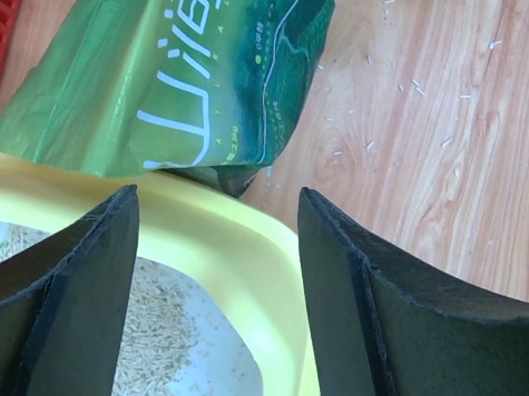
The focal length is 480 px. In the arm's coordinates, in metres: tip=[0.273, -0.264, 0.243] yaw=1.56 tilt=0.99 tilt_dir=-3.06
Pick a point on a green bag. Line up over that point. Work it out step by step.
Green bag: at (165, 88)
Where the gripper would land: (259, 189)
Offset right in the picture ≈ -0.028 m
Offset up in the picture ≈ 0.044 m
Picture right, in the arm's axes = (cos(yaw), sin(yaw)) = (cos(1.56), sin(1.56)) = (0.011, 1.000)
Picture up, in the arm's axes = (-sin(yaw), cos(yaw)) = (-1.000, 0.011)
Move = offset right × picture right + offset up × picture up = -0.028 × (0.011, 1.000) + 0.044 × (-1.000, 0.011) = (-0.044, -0.028) m
New position = tip + move = (0.273, -0.264) + (-0.044, -0.028) = (0.229, -0.292) m
Distance to move = √((-0.044)² + (-0.028)²) = 0.052 m
Lined up before the move (within 0.02 m)? 0.052 ≥ 0.02, so no
